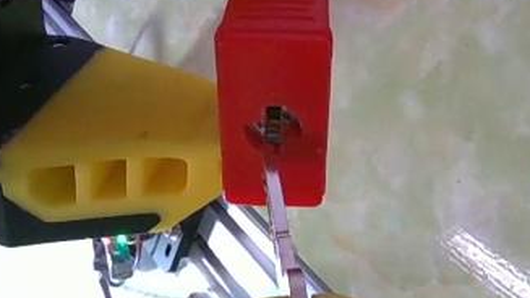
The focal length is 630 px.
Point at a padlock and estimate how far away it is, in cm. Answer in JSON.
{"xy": [279, 55], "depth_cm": 10.9}
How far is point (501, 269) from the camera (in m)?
0.265
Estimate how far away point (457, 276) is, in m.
0.280
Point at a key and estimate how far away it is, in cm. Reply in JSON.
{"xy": [279, 219], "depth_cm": 10.3}
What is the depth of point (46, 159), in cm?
13.3
